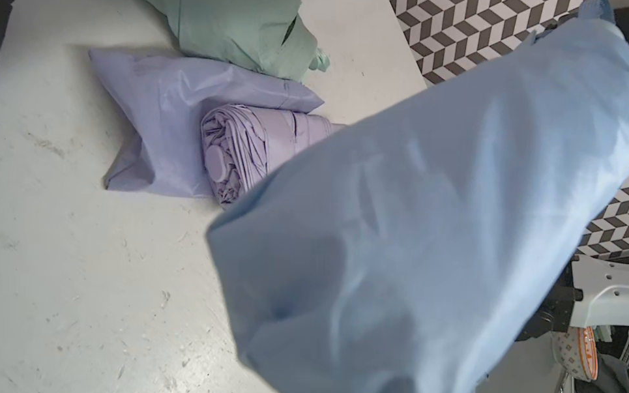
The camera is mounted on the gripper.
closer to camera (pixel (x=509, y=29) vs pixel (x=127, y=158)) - pixel (x=127, y=158)
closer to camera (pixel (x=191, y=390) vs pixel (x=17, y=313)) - pixel (x=17, y=313)
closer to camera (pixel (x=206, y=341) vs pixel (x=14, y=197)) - pixel (x=14, y=197)
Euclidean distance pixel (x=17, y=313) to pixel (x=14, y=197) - 4.9 cm
